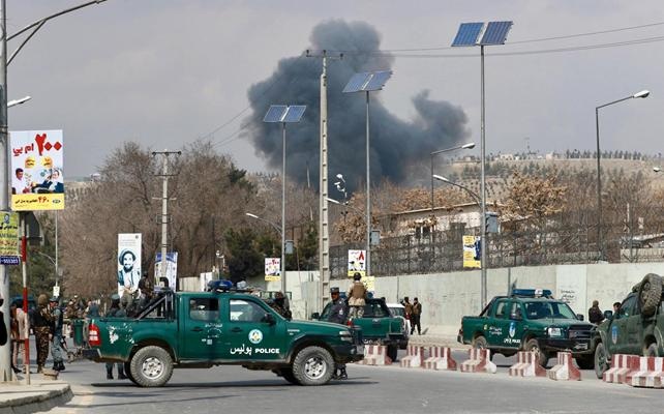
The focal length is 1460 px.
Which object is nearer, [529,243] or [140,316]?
[140,316]

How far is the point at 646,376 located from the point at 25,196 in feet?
36.8

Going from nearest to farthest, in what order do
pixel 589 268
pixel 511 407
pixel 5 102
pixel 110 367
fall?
pixel 511 407, pixel 5 102, pixel 110 367, pixel 589 268

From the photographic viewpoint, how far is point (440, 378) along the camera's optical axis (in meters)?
29.2

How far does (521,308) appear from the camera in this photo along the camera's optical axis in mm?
35750

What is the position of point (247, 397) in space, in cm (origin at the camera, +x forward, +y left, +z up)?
(2298, 133, -301)

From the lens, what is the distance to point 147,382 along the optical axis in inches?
1027

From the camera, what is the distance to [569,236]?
53875 millimetres

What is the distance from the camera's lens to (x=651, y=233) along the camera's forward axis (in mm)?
51125

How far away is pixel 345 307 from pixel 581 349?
228 inches

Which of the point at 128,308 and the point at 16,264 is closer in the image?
the point at 16,264

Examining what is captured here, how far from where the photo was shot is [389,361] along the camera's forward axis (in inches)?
1465

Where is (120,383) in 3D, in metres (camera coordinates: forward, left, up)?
(28.02, 4.06, -3.39)

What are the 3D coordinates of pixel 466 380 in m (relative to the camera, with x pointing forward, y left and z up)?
(28.12, -2.60, -3.34)

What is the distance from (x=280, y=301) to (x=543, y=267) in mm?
14566

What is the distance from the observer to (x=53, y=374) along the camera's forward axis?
2780 cm

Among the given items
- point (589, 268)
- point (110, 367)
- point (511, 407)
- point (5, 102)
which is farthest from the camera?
point (589, 268)

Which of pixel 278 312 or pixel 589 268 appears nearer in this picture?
pixel 278 312

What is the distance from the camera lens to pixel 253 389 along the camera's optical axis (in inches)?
1003

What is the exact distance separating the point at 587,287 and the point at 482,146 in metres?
6.39

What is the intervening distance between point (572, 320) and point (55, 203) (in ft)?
49.1

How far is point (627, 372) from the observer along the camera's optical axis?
87.7 feet

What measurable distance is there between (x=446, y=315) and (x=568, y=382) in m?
37.6
